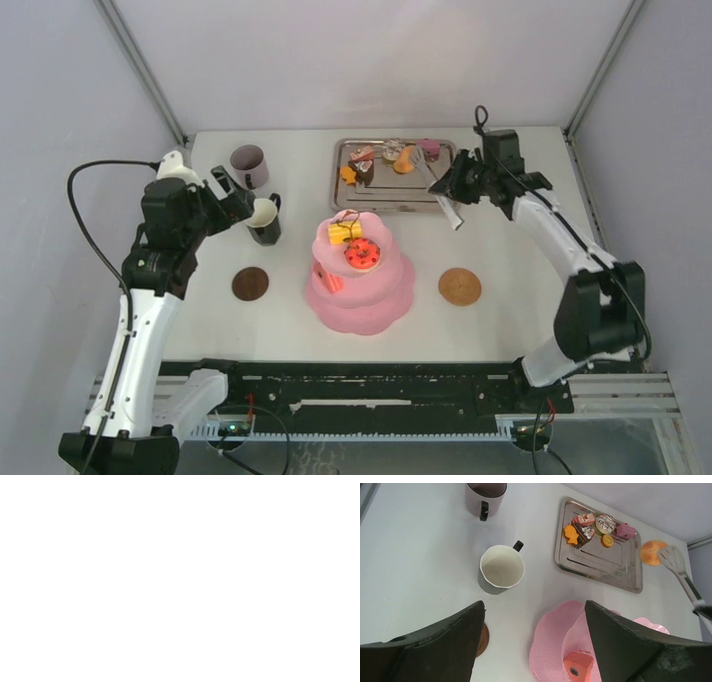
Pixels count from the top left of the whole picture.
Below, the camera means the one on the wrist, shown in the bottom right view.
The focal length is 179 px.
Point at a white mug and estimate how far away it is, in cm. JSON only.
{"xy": [502, 569], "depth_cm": 40.8}
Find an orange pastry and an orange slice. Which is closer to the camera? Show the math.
Orange pastry: pixel (650, 551), depth ≈ 44.3 cm
Orange slice: pixel (578, 665), depth ≈ 31.0 cm
Compare the depths: 31.0 < 44.3
Closer to the camera: orange slice
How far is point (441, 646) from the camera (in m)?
0.082
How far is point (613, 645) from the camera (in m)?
0.096
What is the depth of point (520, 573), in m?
0.346
